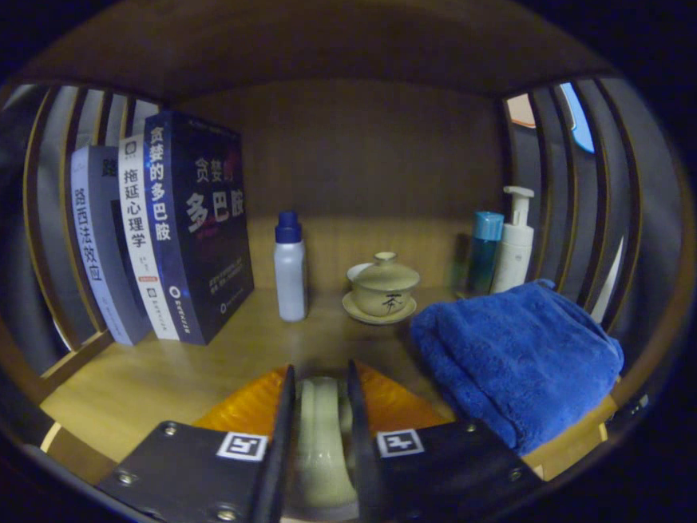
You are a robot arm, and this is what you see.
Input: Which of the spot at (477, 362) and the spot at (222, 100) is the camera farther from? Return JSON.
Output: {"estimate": "spot at (222, 100)"}
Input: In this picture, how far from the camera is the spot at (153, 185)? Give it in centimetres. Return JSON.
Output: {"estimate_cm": 17.3}
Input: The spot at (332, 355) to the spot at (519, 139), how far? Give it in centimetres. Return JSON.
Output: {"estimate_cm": 41.8}
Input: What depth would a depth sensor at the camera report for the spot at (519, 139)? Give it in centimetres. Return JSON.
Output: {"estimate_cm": 28.6}
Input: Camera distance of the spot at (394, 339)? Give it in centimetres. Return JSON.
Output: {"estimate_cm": 25.9}
